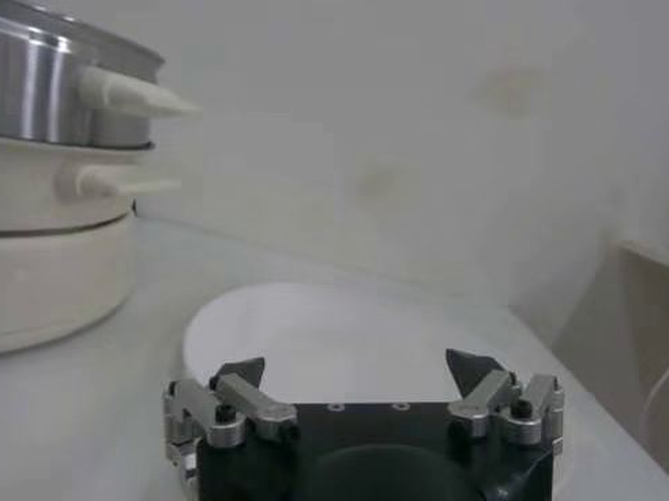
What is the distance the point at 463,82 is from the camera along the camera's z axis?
0.657 m

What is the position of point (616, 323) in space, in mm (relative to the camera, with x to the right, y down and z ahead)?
(474, 122, 743)

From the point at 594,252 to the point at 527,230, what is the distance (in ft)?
0.389

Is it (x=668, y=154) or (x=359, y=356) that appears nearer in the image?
(x=359, y=356)

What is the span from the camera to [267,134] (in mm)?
674

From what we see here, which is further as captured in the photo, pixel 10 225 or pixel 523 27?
pixel 523 27

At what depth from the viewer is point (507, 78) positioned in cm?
65.6

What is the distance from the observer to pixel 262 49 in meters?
0.661

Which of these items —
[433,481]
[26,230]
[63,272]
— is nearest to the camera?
[433,481]

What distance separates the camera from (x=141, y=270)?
0.509 meters

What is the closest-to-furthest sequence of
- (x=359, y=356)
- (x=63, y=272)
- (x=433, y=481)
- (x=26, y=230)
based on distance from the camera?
(x=433, y=481) → (x=26, y=230) → (x=63, y=272) → (x=359, y=356)

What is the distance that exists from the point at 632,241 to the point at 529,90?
0.968 ft

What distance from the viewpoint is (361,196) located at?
0.693 m

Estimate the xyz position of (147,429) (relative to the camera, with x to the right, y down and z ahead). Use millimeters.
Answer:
(-115, 111, 274)

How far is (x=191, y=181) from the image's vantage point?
27.13 inches

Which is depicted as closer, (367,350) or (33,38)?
(33,38)

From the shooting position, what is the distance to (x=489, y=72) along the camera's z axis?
2.145ft

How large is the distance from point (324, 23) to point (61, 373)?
1.836 ft

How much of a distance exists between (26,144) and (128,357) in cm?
16.6

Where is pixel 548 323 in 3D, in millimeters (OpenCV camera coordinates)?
(358, 122, 743)

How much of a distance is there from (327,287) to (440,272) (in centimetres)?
27.6

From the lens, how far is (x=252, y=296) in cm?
44.8

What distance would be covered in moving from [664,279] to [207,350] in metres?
0.727
